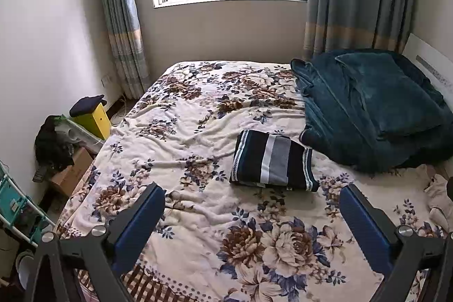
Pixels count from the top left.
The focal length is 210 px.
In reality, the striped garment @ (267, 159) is 13.0 inches wide.
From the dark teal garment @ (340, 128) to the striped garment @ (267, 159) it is 16.1 inches.
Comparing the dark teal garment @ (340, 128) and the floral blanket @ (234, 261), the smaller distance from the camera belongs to the floral blanket.
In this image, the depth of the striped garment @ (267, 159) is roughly 34.0 inches.
